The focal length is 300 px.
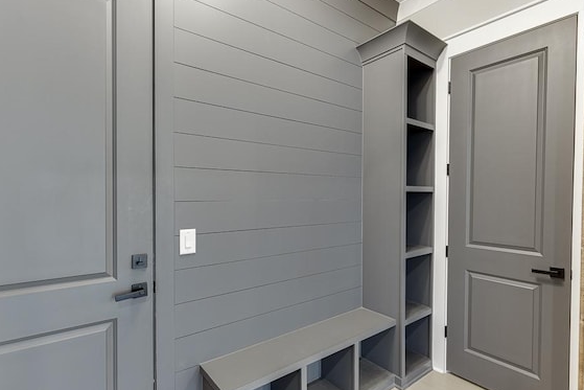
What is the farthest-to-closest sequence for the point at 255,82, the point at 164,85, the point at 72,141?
the point at 255,82 > the point at 164,85 > the point at 72,141

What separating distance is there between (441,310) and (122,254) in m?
2.38

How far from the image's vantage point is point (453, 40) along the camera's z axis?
7.87ft

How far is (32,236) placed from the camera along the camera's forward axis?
3.69ft

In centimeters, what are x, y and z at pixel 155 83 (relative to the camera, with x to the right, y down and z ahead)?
(-66, -54, 141)

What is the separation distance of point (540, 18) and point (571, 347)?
6.72 ft

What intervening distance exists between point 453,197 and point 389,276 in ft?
2.67

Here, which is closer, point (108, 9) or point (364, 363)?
point (108, 9)

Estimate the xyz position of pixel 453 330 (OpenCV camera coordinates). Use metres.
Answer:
(1.26, 1.07, 2.37)

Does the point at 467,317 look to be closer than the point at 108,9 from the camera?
No

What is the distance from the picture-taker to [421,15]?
241 centimetres

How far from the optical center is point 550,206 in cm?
194

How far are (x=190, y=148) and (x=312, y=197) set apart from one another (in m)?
0.91

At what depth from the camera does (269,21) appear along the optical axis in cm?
185

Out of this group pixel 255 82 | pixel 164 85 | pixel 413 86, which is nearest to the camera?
pixel 164 85

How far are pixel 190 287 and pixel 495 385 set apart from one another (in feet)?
7.37

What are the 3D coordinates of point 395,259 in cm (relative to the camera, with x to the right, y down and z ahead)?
(75, 48, 219)

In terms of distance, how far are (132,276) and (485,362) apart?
2.46 m

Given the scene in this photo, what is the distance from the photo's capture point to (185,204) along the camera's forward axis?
1510 mm

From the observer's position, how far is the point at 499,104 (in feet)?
7.07

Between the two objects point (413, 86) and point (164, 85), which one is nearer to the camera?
point (164, 85)

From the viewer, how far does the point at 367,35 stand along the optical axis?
2.46m

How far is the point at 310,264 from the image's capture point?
2072mm
